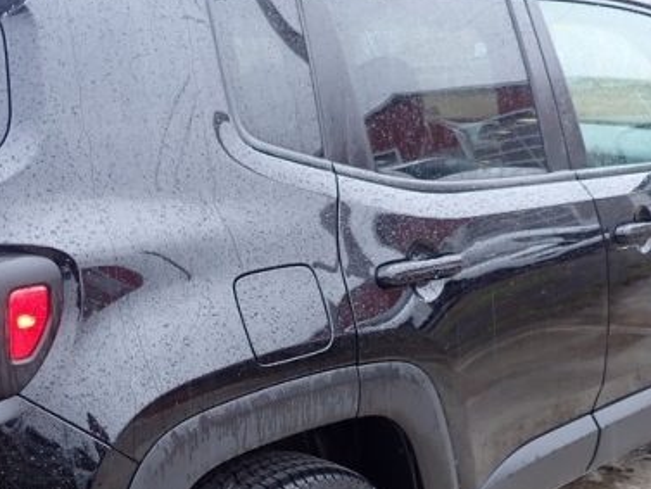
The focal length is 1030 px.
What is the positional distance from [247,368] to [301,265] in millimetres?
260

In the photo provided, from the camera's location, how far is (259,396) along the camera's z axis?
203 centimetres

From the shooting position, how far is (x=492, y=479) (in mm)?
2690

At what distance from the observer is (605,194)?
3.01m

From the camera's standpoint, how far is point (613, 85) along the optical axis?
3.29 meters

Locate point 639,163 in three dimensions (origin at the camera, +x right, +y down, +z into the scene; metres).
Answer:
(0.96, -0.24, 3.27)

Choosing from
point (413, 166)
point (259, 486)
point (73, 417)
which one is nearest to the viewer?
point (73, 417)

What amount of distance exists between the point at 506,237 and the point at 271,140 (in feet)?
2.44

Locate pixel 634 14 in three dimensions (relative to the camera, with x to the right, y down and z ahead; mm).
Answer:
(978, -725, 3447)

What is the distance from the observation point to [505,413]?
269 centimetres

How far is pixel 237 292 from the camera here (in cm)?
201

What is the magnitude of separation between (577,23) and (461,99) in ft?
2.22

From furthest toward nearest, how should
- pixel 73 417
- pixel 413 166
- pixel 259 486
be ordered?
pixel 413 166 → pixel 259 486 → pixel 73 417

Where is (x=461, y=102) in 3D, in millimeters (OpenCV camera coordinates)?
(340, -354, 2677)

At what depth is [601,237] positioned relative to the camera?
294 centimetres

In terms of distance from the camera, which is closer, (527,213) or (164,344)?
(164,344)

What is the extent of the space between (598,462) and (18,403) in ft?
6.51

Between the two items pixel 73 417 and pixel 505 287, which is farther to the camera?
pixel 505 287

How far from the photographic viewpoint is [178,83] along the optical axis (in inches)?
80.4

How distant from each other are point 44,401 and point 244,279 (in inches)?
18.8

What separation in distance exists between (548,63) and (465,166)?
0.52 m

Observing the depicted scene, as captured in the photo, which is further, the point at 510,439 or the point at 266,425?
the point at 510,439

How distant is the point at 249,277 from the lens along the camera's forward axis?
2.03m
